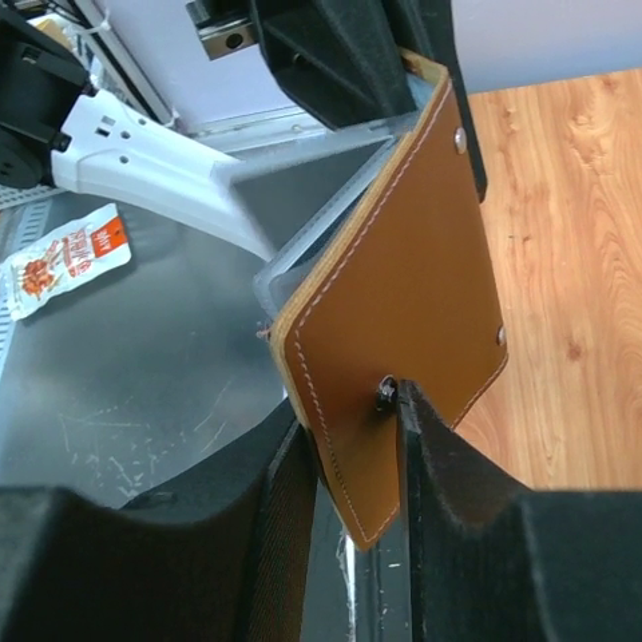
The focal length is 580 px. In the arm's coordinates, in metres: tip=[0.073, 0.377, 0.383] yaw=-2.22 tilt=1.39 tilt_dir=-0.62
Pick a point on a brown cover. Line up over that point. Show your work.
Brown cover: pixel (391, 313)
Going straight down, the gripper lands at: (361, 393)
Gap right in the image ≈ 0.011 m
Gap up in the image ≈ 0.011 m
Image right, in the arm's axes = (cos(yaw), sin(yaw)) = (cos(-2.22), sin(-2.22)) = (-0.605, -0.797)
Image up, in the arm's axes = (-sin(yaw), cos(yaw)) = (0.797, -0.605)
Move = gap right · image right + gap up · image up = 0.011 · (-0.605, -0.797) + 0.011 · (0.797, -0.605) = (0.002, -0.015) m
Goal = tip + move = (0.073, 0.377) + (0.002, -0.015) = (0.075, 0.362) m
Distance to move = √(0.002² + (-0.015)²) = 0.015 m
Lined up to begin with (within 0.02 m)? 0.015 < 0.02, so yes
